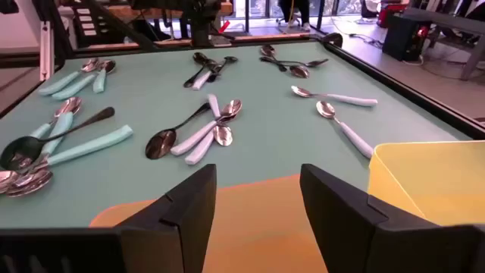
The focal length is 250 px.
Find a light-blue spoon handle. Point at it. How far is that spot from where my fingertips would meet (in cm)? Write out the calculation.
Where the fingertips would meet: at (265, 178), depth ~ 10.9 cm
Light-blue spoon handle: at (63, 95), depth ~ 44.1 cm
Ahead = object depth - fingertip depth = 44.1 - 10.9 = 33.2 cm
Right of the fingertips ~ -33.3 cm
Down from the fingertips ~ -9.3 cm
Total distance = sqrt(ahead**2 + right**2 + down**2) = sqrt(33.2**2 + (-33.3)**2 + (-9.3)**2) = 47.9 cm
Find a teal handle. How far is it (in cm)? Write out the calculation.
Position in the image: (46, 91)
Edges: (40, 94), (77, 76)
Size in pixels = sqrt((77 - 40)**2 + (94 - 76)**2) = 41 px
Real size ~ 8.0 cm
Distance = focal length * real size / size in pixels = 250 * 8.0 / 41 = 48.8 cm
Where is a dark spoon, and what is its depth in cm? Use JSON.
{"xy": [162, 140], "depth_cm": 32.6}
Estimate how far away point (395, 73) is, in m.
2.751
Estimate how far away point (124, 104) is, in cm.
40.5
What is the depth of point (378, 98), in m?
0.451
